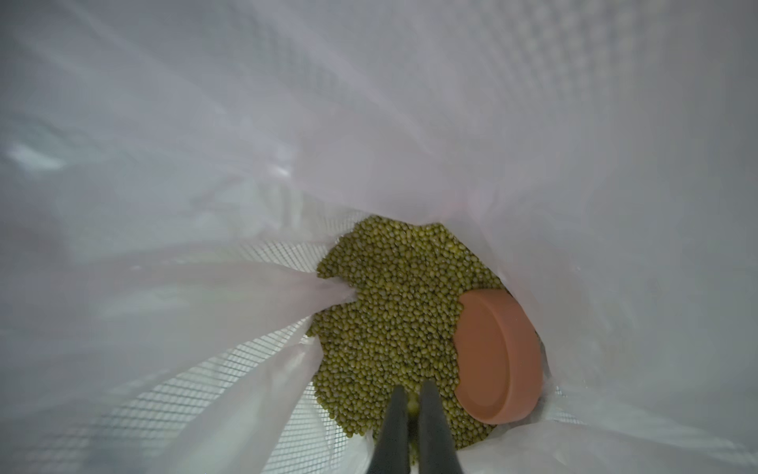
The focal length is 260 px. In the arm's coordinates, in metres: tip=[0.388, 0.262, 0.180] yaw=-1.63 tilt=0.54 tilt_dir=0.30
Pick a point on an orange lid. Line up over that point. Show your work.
Orange lid: pixel (501, 366)
Spot straight below the gripper: (428, 328)
Gap right in the picture ~ 0.046 m
Gap up in the picture ~ -0.014 m
Picture right, in the arm's axes = (cos(yaw), sin(yaw)) = (cos(-1.63), sin(-1.63)) = (-0.059, -0.998)
Picture up, in the arm's axes = (-sin(yaw), cos(yaw)) = (0.998, -0.059)
Move = gap right * picture right + gap up * picture up = 0.046 * (-0.059, -0.998) + (-0.014) * (0.998, -0.059) = (-0.017, -0.045) m
Goal = tip + move = (0.388, 0.262) + (-0.017, -0.045) = (0.371, 0.217) m
Length of the move = sqrt((-0.017)**2 + (-0.045)**2) = 0.048 m
Lined up before moving (within 0.02 m)? 0.048 >= 0.02, so no
